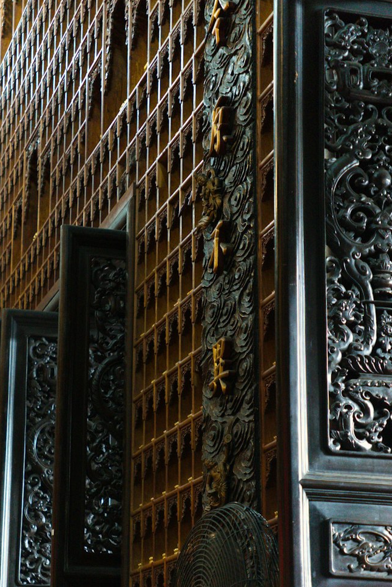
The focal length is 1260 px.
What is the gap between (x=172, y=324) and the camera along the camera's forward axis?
17.9ft

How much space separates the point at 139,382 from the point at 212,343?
46.8 inches

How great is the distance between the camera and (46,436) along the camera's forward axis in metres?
7.96

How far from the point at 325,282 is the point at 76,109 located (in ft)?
14.6

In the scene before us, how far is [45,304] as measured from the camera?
821 centimetres

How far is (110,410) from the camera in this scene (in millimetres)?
6486

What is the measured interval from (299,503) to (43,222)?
5301mm

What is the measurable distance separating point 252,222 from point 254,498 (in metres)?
1.00

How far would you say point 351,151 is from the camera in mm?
3876

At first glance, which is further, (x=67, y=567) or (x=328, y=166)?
(x=67, y=567)

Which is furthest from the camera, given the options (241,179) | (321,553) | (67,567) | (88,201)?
(88,201)

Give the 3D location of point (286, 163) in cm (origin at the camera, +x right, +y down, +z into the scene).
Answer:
(27, -38, 371)

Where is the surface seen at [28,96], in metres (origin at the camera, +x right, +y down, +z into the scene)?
(-1.24, -1.46, 9.33)

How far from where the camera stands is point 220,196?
16.0ft

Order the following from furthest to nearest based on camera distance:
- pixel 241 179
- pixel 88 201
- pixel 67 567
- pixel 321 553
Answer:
pixel 88 201 > pixel 67 567 > pixel 241 179 > pixel 321 553

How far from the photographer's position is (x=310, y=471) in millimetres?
3511

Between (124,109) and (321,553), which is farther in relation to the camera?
(124,109)

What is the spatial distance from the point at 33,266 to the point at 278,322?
5.27m

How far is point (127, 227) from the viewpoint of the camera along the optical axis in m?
6.38

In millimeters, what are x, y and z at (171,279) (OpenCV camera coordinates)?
(-108, -60, 5543)

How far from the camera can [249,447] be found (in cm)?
434

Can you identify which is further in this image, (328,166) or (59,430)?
(59,430)

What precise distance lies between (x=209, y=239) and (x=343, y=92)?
3.91 feet
